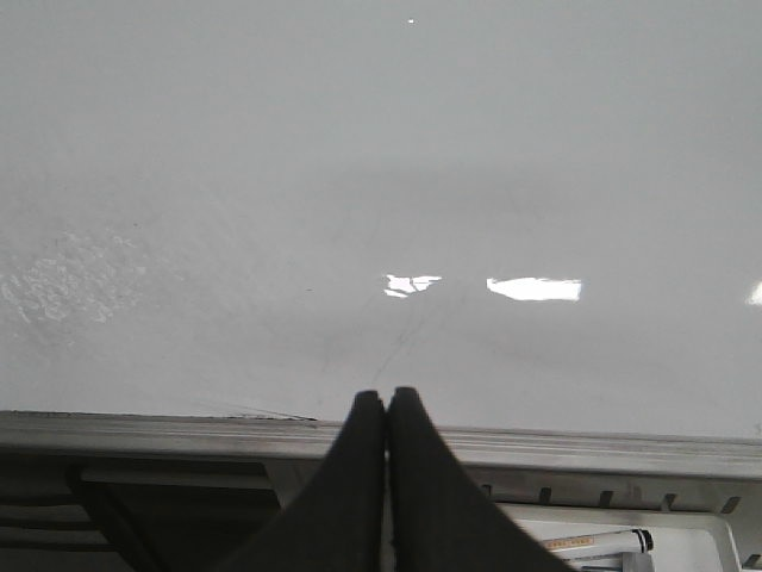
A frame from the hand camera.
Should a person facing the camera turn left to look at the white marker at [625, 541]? yes
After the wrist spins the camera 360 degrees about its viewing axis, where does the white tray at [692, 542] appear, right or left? right
